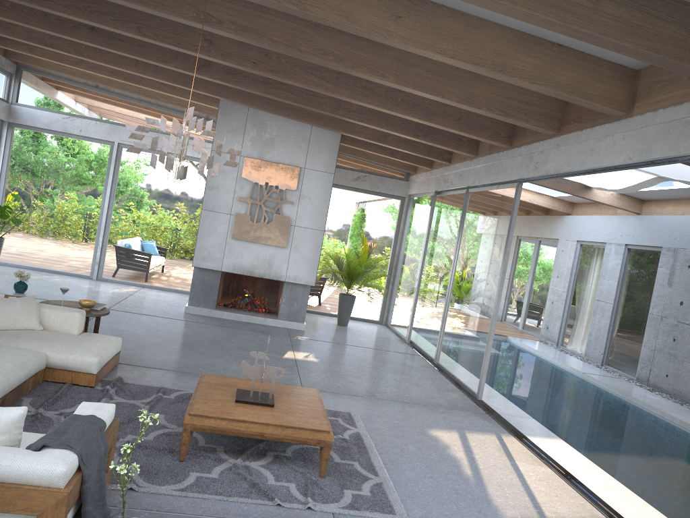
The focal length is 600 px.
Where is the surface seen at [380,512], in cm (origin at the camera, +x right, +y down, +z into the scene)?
(23, 165, 389)

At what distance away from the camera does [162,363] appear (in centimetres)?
651

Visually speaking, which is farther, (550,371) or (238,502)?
(550,371)

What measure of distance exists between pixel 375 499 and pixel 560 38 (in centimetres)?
376

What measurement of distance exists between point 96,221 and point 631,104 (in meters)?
9.78

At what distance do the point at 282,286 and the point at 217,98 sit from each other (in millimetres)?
3387

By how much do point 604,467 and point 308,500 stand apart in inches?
136

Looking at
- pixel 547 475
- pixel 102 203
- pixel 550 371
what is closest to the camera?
pixel 547 475

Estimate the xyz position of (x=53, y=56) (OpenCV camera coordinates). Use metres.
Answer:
(-4.72, -3.27, 9.68)

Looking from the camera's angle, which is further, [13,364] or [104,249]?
[104,249]

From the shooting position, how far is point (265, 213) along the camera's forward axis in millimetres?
9831

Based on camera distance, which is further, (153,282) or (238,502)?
(153,282)

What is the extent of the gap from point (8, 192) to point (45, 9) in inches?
231

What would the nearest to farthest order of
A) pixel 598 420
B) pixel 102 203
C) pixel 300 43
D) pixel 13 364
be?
1. pixel 13 364
2. pixel 300 43
3. pixel 598 420
4. pixel 102 203

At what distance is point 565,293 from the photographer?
1379 cm

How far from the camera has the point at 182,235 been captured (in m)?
11.8

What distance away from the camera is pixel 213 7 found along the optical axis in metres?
5.58

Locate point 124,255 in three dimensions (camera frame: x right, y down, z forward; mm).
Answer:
(-4297, -72, 11672)

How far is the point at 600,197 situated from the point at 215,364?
8.27 metres

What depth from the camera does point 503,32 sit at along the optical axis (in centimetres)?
478

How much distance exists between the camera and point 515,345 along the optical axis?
13.3 metres

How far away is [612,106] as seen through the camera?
16.2ft

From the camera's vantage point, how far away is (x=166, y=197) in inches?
461
